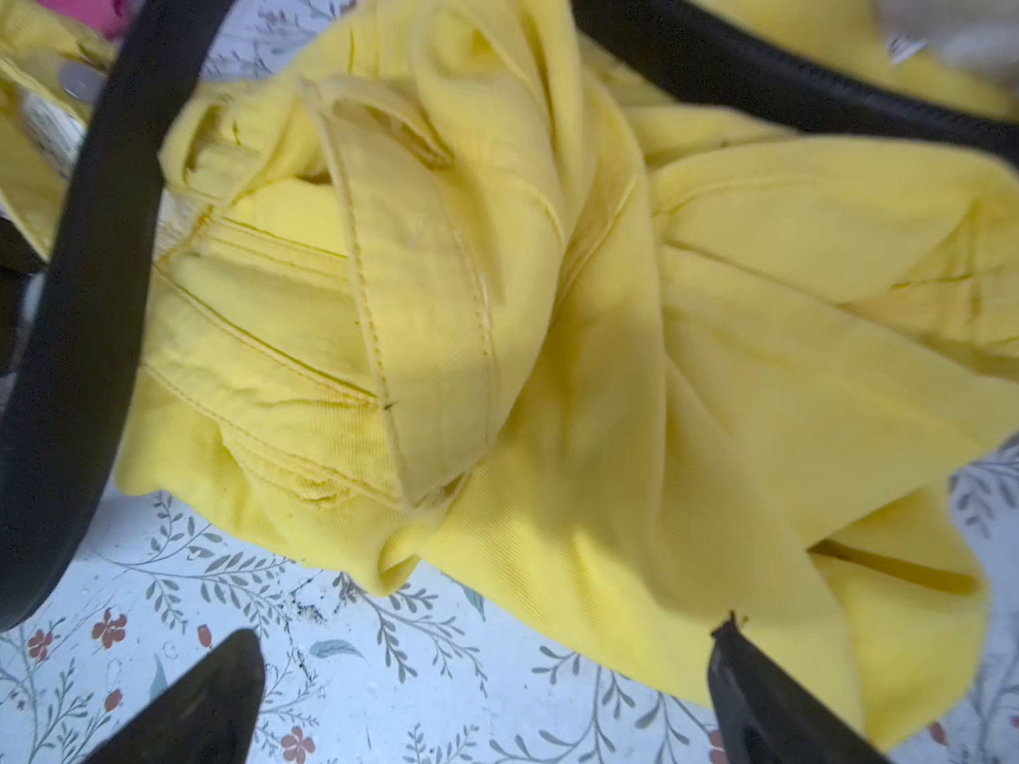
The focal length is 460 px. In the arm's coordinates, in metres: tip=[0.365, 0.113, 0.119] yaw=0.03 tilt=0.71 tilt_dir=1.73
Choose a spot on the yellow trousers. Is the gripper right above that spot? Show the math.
Yellow trousers: pixel (477, 318)
Spot straight below the gripper: (513, 600)
Offset right in the image: about -0.007 m
Offset up in the image: about 0.078 m
Image right, in the arm's axes = (cos(yaw), sin(yaw)) = (cos(0.03), sin(0.03)) = (1.000, 0.030)
Image up, in the arm's axes = (-sin(yaw), cos(yaw)) = (-0.030, 1.000)
Move = offset right * image right + offset up * image up = -0.007 * (1.000, 0.030) + 0.078 * (-0.030, 1.000) = (-0.009, 0.078) m
Goal = tip + move = (0.365, 0.113) + (-0.009, 0.078) = (0.356, 0.191) m
Distance to move = sqrt((-0.009)^2 + 0.078^2) = 0.079 m
Lined up (within 0.02 m)? 0.079 >= 0.02, so no
